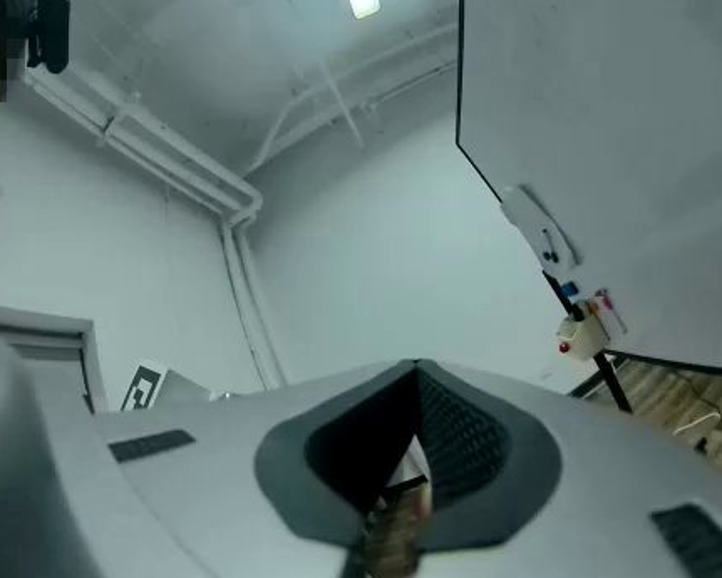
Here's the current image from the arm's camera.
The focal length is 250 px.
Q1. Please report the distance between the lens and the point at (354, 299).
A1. Its depth is about 7.1 ft.

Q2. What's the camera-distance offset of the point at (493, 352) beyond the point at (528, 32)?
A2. The point at (493, 352) sits 5.1 ft further back.

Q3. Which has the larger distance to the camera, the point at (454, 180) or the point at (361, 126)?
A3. It would be the point at (361, 126).

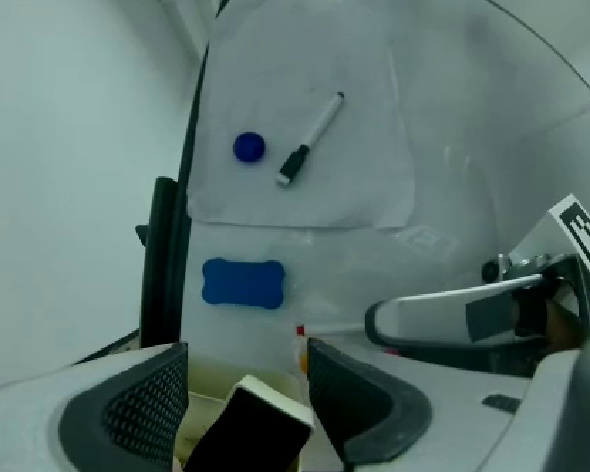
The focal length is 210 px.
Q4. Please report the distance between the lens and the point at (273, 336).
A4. Its depth is about 0.6 ft.

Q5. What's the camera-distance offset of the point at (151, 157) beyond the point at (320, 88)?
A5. The point at (151, 157) sits 3.9 ft further back.

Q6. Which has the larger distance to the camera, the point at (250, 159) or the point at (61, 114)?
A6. It would be the point at (61, 114).

